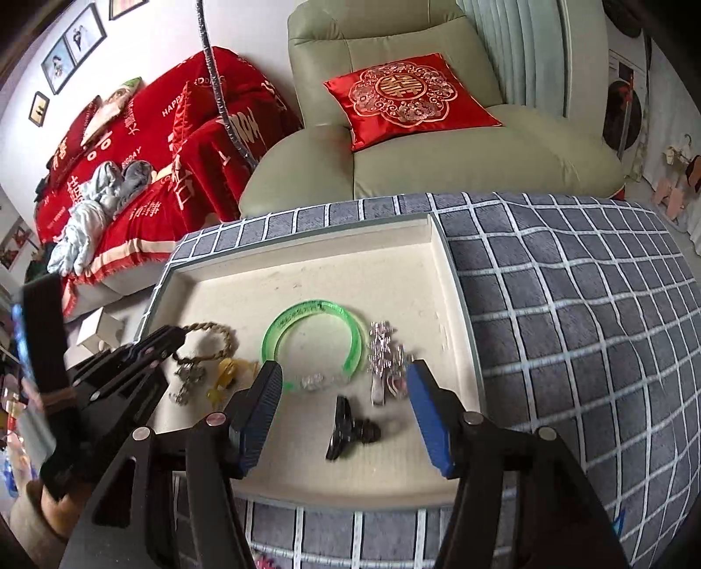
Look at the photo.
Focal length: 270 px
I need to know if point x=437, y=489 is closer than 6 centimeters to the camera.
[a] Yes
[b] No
b
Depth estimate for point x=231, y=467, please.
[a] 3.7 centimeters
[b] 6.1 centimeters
b
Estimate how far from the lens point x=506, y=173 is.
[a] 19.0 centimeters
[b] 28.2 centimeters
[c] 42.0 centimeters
c
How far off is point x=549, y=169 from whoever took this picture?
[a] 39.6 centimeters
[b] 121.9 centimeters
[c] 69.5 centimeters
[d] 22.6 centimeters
a
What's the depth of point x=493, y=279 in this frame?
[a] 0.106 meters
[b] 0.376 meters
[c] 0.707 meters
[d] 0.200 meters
d
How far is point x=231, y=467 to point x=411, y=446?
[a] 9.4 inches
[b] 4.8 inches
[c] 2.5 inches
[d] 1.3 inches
b
